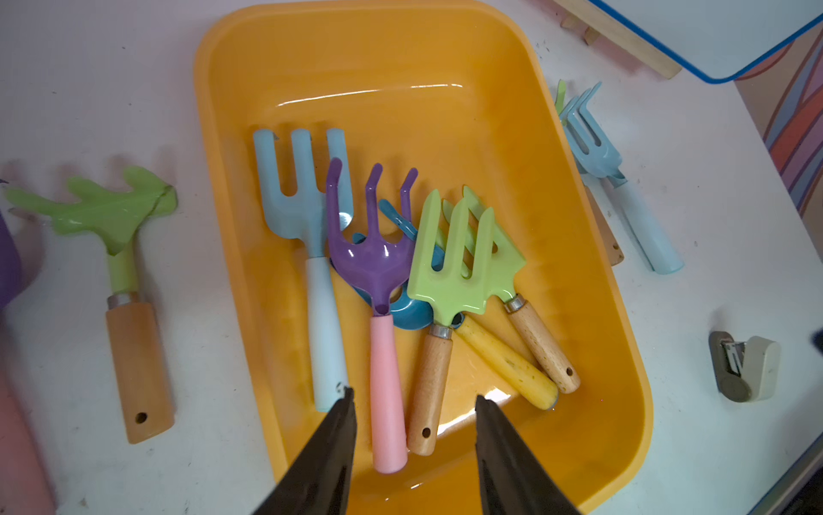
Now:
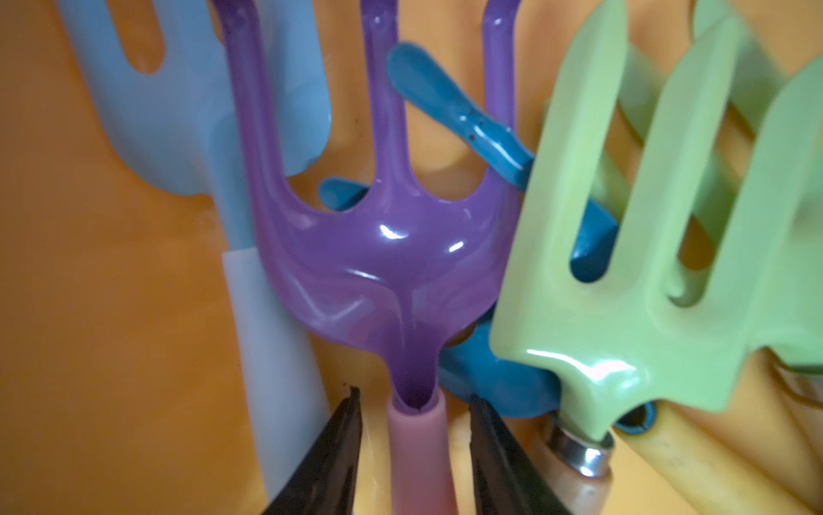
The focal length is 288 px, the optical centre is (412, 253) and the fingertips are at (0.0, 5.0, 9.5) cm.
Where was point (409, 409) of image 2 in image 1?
[379, 315]
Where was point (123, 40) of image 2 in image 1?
[279, 187]
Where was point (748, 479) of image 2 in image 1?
[494, 339]
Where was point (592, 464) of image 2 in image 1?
[445, 334]
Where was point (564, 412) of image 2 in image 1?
[434, 317]
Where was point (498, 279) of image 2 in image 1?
[409, 269]
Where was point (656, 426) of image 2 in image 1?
[463, 320]
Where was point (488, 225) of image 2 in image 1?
[404, 252]
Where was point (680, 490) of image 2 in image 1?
[473, 346]
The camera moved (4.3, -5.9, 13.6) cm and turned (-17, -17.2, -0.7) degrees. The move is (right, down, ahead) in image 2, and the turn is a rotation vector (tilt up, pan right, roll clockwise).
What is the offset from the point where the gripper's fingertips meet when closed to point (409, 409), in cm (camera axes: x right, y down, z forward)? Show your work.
Match in image 1: (379, 315)
Lens distortion: small
With the camera's turn undone = (379, 315) rotated by (17, 17.2, 0.7) degrees = (466, 228)
Parallax in y = 228 − 409 = -181 px
Pixels from centre = 228 − 253 = -25 px
Depth = (focal length × move down − pixels from centre × move ahead) / parallax = (288 × (-5.9) − (-25) × 13.6) / (-181) = (-1699.2 − (-340)) / (-181) = -1359.2 / (-181) = 7.5 cm
Right of the camera ≈ -0.1 cm
Down from the camera ≈ 3.8 cm
From the fingertips = (right, down, depth) − fingertips = (-0.1, 3.8, 7.5) − (0.0, 5.0, 9.5) = (-0.1, -1.2, -2.0) cm
If I closed now, would that point be between the fingertips? no
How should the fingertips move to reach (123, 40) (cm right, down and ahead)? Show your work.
Match in image 1: (279, 187)
Lens distortion: small
With the camera's turn undone = (279, 187) rotated by (17, 17.2, 0.7) degrees = (366, 97)
Parallax in x = 366 − 123 = 243 px
Pixels from centre = 366 − 412 = -46 px
Depth = (focal length × move right − pixels from centre × move ahead) / parallax = (288 × 4.3 − (-46) × 13.6) / 243 = (1238.4 − (-625.6)) / 243 = 1864 / 243 = 7.7 cm
Right of the camera ≈ -7.8 cm
Down from the camera ≈ -5.3 cm
From the fingertips = (right, down, depth) − fingertips = (-7.8, -5.3, 7.7) − (0.0, 5.0, 9.5) = (-7.8, -10.3, -1.8) cm
If I closed now, would that point be between the fingertips? no
